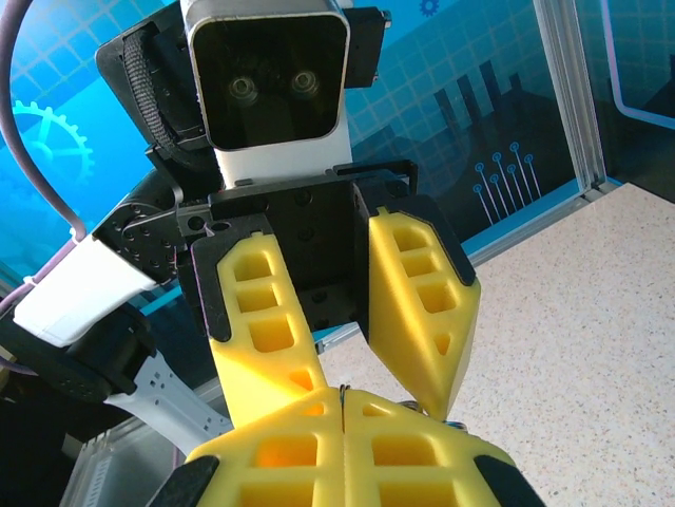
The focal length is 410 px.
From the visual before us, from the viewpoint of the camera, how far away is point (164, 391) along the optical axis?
0.484 m

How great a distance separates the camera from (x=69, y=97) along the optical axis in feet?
1.993

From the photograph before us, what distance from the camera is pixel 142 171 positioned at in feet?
2.234

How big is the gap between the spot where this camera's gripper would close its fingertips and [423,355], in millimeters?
30

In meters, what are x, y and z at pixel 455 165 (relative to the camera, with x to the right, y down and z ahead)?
(0.218, -0.173, 0.775)

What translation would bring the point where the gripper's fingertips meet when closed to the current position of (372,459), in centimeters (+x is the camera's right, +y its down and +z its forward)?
(0.4, -0.4, -3.1)

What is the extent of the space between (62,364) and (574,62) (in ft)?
2.750

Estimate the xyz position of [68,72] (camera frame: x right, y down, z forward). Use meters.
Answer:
(-0.392, -0.268, 0.591)

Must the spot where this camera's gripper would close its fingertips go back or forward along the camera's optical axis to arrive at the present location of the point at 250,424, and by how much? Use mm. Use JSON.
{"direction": "back", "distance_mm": 20}

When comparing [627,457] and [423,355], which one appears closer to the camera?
[423,355]

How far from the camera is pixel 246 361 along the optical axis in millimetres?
103

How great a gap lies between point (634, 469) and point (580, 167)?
560 millimetres

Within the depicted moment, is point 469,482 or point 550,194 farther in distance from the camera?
point 550,194

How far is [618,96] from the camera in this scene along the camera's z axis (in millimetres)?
649

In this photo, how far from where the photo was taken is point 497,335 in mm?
652

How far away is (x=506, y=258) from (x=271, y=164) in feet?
2.259

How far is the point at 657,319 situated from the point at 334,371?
0.507 metres

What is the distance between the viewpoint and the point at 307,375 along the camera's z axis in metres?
0.103

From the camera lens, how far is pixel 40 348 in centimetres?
38.8

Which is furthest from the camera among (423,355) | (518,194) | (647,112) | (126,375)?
(518,194)

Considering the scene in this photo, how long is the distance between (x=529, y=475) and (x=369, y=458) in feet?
1.748

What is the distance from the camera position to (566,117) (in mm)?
745

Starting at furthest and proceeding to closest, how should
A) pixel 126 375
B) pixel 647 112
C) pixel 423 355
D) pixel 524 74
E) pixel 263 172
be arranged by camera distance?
pixel 524 74
pixel 647 112
pixel 126 375
pixel 263 172
pixel 423 355

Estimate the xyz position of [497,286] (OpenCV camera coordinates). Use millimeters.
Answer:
(278, 51, 724)

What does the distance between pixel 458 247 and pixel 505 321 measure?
1.924 ft

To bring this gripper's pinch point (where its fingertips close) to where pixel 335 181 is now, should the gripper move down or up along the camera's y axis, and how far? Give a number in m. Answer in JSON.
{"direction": "up", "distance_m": 0.063}

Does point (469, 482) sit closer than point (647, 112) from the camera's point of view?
Yes
